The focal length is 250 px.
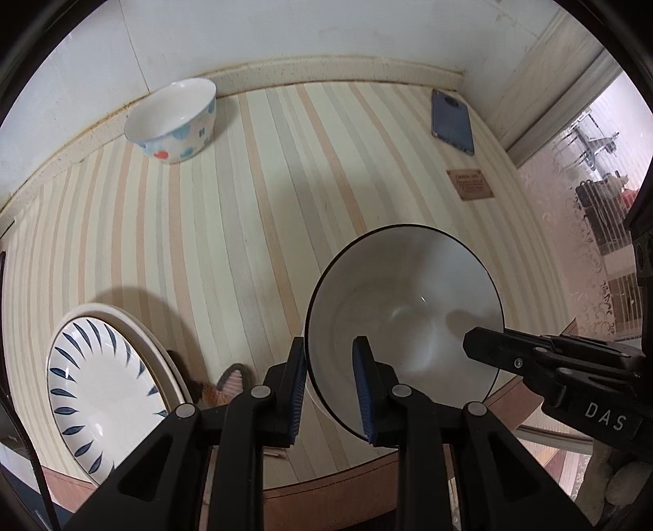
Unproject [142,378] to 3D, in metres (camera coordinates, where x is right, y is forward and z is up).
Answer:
(-0.150, 0.150, -0.081)

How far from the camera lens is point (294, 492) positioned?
0.169m

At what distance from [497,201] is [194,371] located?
415 millimetres

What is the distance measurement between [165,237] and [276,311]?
13.7 centimetres

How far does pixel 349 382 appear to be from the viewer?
0.429ft

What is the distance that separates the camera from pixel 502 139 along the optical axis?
1.157 ft

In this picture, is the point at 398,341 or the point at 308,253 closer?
the point at 398,341

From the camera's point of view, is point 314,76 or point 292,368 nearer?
point 292,368

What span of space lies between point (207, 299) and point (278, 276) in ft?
0.223

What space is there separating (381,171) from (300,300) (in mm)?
170

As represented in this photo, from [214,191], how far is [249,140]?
0.259ft

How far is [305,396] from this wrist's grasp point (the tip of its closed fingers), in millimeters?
95

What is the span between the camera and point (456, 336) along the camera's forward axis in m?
0.139

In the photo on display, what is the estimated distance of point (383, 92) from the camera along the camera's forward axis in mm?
311

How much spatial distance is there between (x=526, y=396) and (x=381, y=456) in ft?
0.682

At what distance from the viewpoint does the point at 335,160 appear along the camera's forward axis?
25.9 centimetres

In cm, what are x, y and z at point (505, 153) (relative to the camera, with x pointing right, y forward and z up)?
(31.8, 32.4, 22.2)

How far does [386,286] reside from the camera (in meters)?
0.148

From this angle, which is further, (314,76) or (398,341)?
(314,76)

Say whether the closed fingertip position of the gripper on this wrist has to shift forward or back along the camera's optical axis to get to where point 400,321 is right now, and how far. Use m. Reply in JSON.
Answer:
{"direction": "forward", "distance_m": 0.022}

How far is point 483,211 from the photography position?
27.4 cm

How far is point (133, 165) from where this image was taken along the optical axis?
0.226 meters

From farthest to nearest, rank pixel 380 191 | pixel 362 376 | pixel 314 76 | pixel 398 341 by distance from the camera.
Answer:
pixel 314 76 > pixel 380 191 > pixel 398 341 > pixel 362 376

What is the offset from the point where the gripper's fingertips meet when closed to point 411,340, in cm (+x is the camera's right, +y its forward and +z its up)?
(5.3, 2.0, -0.5)

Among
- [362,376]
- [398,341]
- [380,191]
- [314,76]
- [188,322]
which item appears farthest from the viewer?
[314,76]

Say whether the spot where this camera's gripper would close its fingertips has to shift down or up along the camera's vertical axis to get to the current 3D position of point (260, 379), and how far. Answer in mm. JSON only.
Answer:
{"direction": "down", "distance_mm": 50}

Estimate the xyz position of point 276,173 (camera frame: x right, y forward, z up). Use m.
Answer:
(-0.054, 0.244, 0.110)
